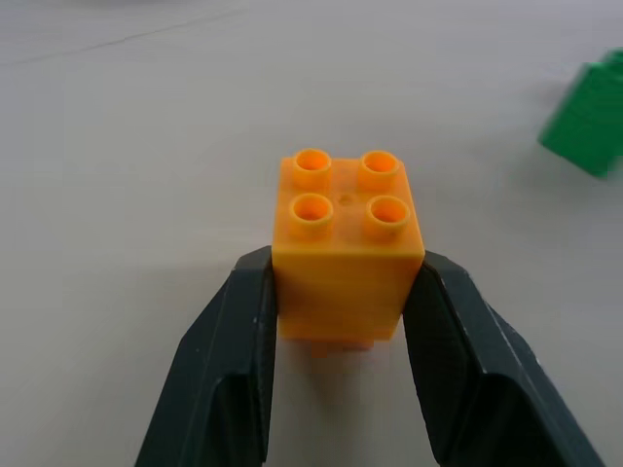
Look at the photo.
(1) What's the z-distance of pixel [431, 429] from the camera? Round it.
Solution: about 7 centimeters
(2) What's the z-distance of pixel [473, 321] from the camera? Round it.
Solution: about 6 centimeters
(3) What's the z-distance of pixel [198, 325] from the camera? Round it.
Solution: about 7 centimeters
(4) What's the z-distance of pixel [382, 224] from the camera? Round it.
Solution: about 8 centimeters
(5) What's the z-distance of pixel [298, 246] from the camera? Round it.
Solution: about 8 centimeters
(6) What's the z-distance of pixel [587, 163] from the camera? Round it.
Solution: about 17 centimeters
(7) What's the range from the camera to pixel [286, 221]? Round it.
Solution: about 8 centimeters
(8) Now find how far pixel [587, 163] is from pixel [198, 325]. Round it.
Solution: about 18 centimeters
